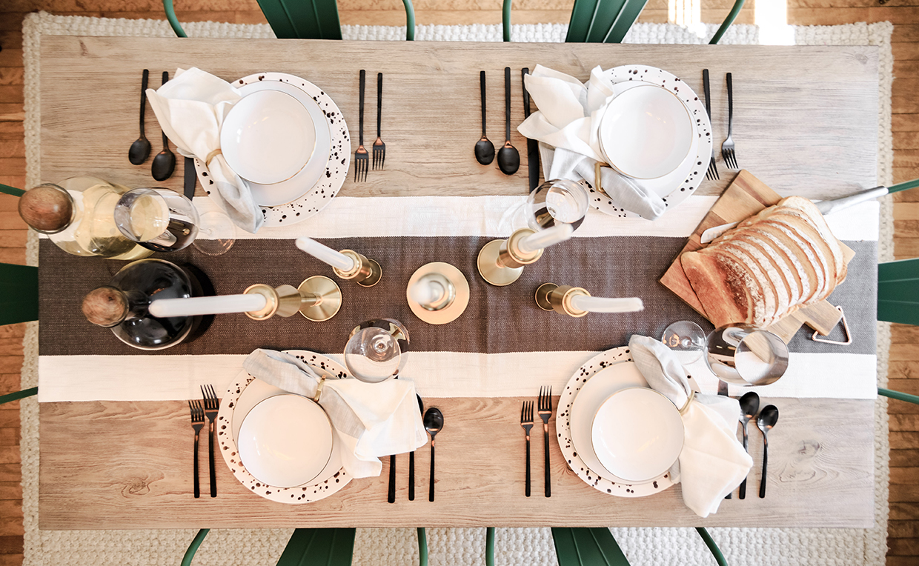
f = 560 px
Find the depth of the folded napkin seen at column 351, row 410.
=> 37.5 in
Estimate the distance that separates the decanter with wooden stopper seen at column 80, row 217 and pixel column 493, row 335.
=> 28.9 in
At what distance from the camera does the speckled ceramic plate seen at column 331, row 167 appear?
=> 39.8 in
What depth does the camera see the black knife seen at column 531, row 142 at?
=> 40.7 in
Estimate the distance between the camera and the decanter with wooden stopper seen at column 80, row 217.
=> 37.0 in
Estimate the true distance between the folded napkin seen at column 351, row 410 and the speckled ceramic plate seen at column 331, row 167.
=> 17.1 in
